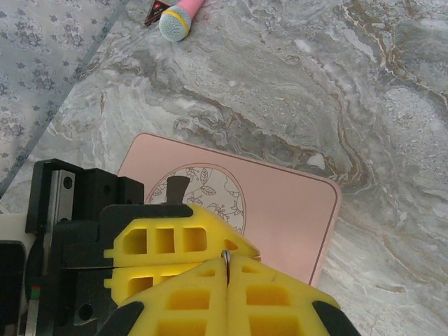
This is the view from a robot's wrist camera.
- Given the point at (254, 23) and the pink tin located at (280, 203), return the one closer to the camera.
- The pink tin located at (280, 203)
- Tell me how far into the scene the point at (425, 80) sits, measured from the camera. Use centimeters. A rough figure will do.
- 31 cm
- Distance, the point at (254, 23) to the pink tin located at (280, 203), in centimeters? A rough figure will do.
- 33 cm
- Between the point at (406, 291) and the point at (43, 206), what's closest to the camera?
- The point at (43, 206)
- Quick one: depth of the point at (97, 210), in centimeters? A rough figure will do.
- 14 cm
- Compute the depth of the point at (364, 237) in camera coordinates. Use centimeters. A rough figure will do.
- 28 cm
